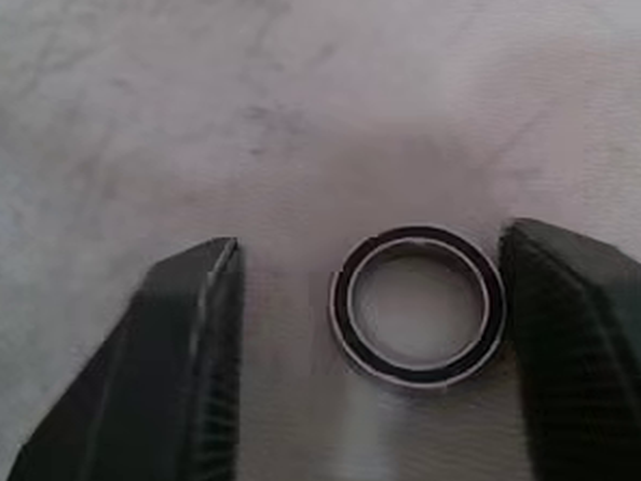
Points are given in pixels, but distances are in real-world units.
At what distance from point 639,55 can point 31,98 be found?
0.083 meters

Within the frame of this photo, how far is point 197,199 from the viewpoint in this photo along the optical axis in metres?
0.107

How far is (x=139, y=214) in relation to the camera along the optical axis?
0.348 ft

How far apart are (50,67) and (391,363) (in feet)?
0.202

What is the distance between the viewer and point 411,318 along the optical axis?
101mm

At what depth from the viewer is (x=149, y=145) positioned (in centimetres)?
11.0

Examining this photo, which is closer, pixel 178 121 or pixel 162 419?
pixel 162 419

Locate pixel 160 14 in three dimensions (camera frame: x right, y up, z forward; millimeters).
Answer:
(-23, 32, 119)

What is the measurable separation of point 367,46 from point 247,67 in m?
0.017

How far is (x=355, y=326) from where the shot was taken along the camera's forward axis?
9.9cm

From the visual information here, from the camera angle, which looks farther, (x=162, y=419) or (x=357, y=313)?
(x=357, y=313)

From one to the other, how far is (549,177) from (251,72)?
0.042 meters

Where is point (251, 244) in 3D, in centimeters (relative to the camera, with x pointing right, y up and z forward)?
(-0.8, 0.0, 10.4)

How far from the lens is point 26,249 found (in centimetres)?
10.4

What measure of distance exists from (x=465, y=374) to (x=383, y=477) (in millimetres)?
15

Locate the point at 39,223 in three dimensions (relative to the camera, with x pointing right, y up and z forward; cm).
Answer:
(-3.5, 0.2, 10.6)

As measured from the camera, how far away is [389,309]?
102mm

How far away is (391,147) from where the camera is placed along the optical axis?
110mm

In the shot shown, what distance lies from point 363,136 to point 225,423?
1.74 inches

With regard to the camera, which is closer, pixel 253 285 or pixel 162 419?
pixel 162 419

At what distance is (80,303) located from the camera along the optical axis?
10.1 centimetres
